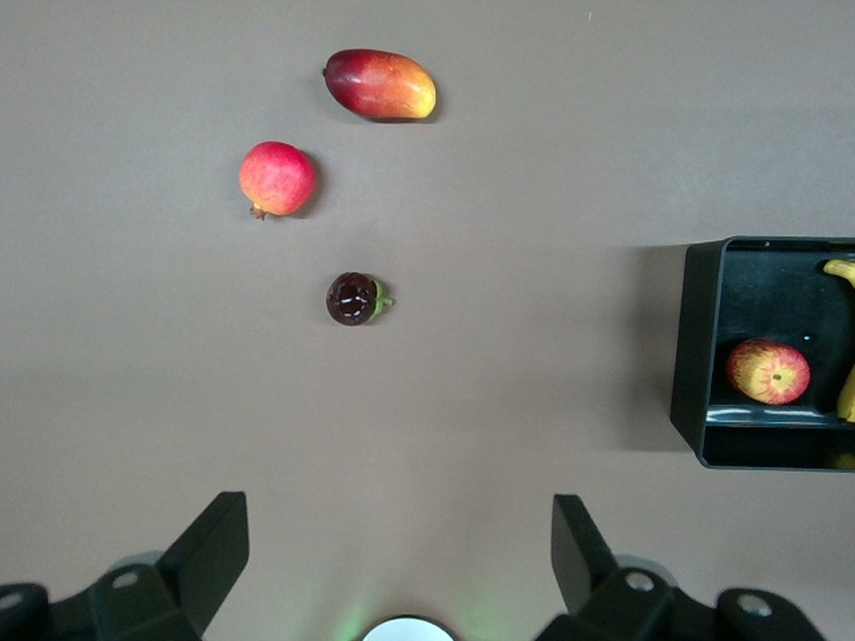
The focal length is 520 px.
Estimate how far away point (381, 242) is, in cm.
61.8
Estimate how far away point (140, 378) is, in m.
0.665
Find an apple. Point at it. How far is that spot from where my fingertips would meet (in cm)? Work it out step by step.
Where the fingertips would meet: at (399, 521), depth ≈ 16.4 cm
Apple: at (768, 371), depth ≈ 55.9 cm
Ahead = object depth - fingertip depth = 55.9 - 16.4 = 39.5 cm
Right of the fingertips ≈ 37.7 cm
Down from the fingertips ≈ -1.3 cm
Distance = √(ahead² + right² + down²) = √(39.5² + 37.7² + (-1.3)²) = 54.6 cm
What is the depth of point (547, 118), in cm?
58.3
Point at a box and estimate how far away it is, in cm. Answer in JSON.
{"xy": [688, 347], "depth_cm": 58.1}
